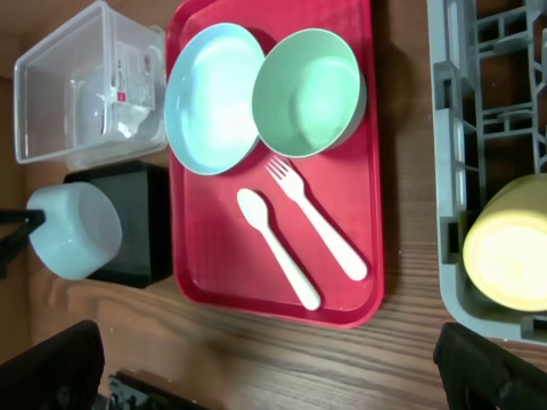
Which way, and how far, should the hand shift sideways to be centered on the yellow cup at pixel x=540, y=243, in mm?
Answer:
Lining my fingers up with the yellow cup at pixel x=540, y=243 takes a sideways move of 138 mm right.
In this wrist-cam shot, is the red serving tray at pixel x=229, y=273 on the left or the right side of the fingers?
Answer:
Relative to my fingers, the red serving tray at pixel x=229, y=273 is on my left.
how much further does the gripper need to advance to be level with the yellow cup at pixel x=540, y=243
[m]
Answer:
Along where the gripper points, the separation between its tips and the yellow cup at pixel x=540, y=243 is 0.09 m.
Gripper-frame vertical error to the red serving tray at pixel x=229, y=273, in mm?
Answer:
In the gripper's own frame, the vertical correction needed to align with the red serving tray at pixel x=229, y=273 is 202 mm down.
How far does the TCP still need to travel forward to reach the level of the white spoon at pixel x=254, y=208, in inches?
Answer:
Ignoring sideways offset, the white spoon at pixel x=254, y=208 is ahead of the fingertips along the approach axis by 12 in.
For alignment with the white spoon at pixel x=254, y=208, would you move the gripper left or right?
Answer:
The side of the gripper that the white spoon at pixel x=254, y=208 is on is the left.
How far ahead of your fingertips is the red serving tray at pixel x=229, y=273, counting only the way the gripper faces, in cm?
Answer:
The fingertips would draw level with the red serving tray at pixel x=229, y=273 after a forward move of 32 cm.
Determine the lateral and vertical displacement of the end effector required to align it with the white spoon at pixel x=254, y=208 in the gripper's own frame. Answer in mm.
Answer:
The in-plane displacement from the gripper axis to the white spoon at pixel x=254, y=208 amounts to 20 mm left and 112 mm down.
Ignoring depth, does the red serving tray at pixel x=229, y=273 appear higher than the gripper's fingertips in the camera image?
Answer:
Yes.
